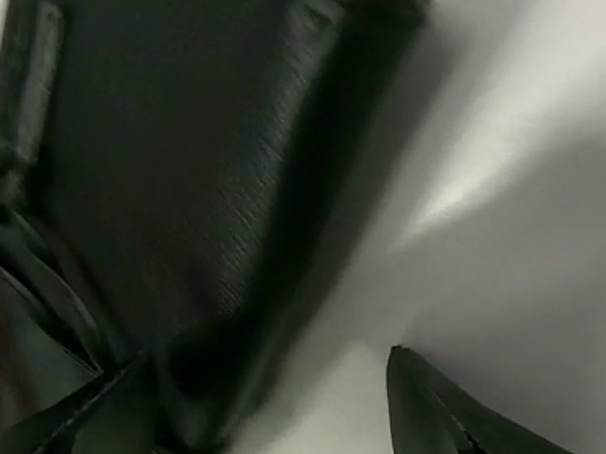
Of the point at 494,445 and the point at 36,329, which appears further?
the point at 36,329

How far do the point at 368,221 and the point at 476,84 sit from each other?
0.04 metres

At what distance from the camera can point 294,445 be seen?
0.18 metres

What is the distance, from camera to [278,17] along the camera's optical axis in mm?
118

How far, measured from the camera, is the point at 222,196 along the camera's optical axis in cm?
13.3

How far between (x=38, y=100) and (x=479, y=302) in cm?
12.3

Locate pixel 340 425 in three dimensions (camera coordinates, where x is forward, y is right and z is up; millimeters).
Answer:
(174, 10, -55)

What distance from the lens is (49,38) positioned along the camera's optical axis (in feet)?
0.54

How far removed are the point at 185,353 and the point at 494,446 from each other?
82 millimetres

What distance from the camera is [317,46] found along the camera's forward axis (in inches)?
4.52

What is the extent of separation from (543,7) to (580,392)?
0.260 feet

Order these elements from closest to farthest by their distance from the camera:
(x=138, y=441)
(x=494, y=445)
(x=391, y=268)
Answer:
(x=494, y=445), (x=138, y=441), (x=391, y=268)

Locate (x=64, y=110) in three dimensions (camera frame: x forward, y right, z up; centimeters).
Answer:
(16.8, -6.1, 3.0)

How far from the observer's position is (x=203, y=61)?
13.2cm

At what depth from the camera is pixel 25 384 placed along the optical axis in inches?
7.80

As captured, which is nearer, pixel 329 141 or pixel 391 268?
pixel 329 141

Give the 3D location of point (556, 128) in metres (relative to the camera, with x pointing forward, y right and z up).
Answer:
(0.133, 0.051, 0.020)

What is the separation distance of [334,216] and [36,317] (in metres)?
0.10

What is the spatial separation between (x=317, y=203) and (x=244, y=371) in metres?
0.04

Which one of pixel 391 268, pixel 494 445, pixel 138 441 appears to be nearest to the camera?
pixel 494 445

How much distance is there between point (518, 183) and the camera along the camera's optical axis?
0.14m

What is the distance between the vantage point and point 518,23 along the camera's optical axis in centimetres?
13.4
